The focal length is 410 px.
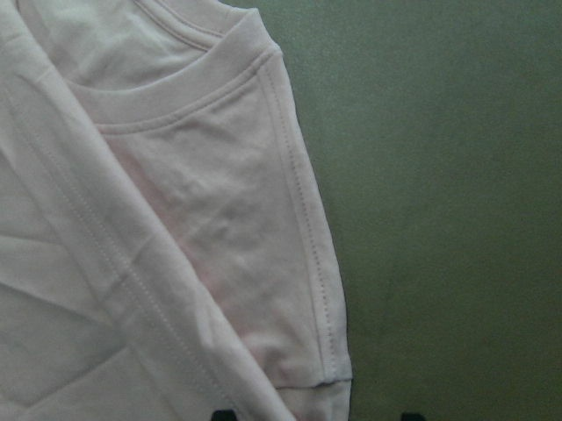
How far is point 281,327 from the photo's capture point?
0.512 feet

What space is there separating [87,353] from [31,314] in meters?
0.032

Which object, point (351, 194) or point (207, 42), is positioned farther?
point (207, 42)

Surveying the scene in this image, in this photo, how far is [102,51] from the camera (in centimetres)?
18.9

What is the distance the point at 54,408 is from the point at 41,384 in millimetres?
11

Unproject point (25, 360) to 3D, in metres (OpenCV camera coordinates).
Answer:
(-0.108, 0.064, 0.170)

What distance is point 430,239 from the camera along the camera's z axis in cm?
15.2

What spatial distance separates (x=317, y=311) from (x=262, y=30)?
0.121m

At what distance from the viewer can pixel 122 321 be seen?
16.5 cm

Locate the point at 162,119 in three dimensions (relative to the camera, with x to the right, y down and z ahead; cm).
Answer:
(-5.2, -3.9, 17.8)

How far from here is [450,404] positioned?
142 millimetres

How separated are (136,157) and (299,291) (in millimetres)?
92

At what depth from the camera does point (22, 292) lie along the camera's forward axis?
0.577ft

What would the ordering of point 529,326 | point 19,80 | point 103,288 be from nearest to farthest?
1. point 529,326
2. point 103,288
3. point 19,80

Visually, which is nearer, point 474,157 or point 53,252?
point 474,157

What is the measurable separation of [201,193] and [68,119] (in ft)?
0.230

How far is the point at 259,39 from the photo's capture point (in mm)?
176

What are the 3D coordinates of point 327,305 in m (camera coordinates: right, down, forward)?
(0.017, 0.037, 0.154)

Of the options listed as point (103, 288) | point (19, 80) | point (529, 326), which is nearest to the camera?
point (529, 326)

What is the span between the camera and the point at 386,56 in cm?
16.7

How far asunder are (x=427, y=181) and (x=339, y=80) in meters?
0.055

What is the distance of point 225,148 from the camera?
0.563 feet
